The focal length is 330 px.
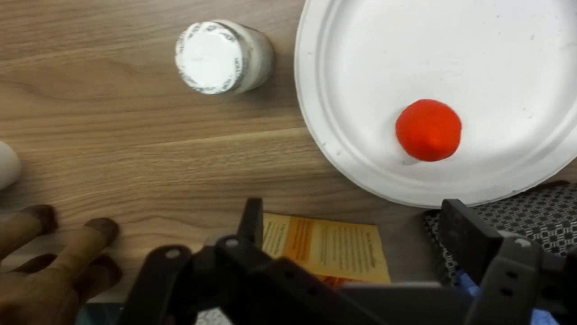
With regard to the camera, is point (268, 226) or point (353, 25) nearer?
point (353, 25)

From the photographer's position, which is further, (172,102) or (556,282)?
(172,102)

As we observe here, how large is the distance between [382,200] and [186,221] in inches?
7.19

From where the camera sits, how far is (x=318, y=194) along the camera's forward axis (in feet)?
0.953

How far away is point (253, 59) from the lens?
0.654 ft

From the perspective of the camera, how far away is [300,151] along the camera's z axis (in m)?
0.280

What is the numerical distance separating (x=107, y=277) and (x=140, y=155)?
0.131m

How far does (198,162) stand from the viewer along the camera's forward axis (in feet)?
0.973

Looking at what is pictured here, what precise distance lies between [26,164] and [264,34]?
26.6 centimetres

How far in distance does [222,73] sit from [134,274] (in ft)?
0.866

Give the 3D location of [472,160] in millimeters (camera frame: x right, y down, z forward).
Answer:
(144, -3, 261)

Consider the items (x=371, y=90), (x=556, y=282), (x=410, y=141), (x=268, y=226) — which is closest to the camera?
(x=556, y=282)

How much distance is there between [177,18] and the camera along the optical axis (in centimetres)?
26.0

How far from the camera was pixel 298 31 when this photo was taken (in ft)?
0.766

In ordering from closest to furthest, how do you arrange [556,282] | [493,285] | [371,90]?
1. [493,285]
2. [556,282]
3. [371,90]

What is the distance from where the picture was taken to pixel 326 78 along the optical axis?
250mm

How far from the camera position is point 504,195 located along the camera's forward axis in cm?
25.8

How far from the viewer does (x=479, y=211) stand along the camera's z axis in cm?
25.0

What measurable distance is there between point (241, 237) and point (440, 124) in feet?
0.525

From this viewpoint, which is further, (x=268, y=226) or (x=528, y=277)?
(x=268, y=226)

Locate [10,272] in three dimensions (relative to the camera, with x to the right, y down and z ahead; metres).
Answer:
(-0.223, 0.086, 0.264)

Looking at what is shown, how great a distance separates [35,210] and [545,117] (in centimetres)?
45.0

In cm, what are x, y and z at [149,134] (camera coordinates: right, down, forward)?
(-12.5, -2.7, 29.4)
